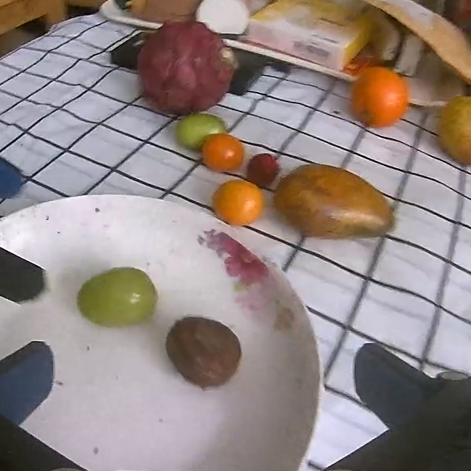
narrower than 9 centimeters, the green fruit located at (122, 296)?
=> yes
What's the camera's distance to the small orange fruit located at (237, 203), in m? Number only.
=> 0.284
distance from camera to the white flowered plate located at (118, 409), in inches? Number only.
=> 8.0
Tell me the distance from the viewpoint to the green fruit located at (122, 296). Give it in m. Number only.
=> 0.225
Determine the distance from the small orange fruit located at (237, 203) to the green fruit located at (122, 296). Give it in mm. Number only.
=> 97
